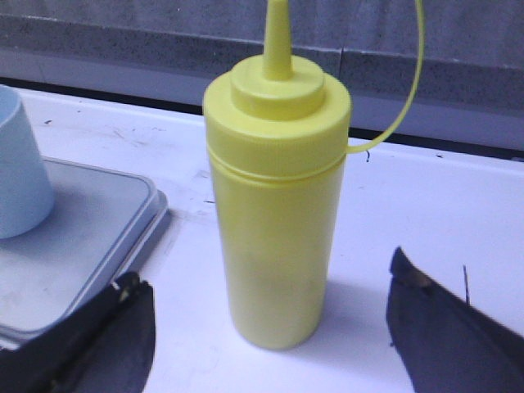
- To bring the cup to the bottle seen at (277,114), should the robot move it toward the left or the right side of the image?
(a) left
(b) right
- (b) right
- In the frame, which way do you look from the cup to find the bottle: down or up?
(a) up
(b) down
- (a) up
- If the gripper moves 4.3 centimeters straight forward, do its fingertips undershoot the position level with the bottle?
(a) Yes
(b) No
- (a) Yes
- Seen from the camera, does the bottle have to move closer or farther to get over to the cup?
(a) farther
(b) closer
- (a) farther
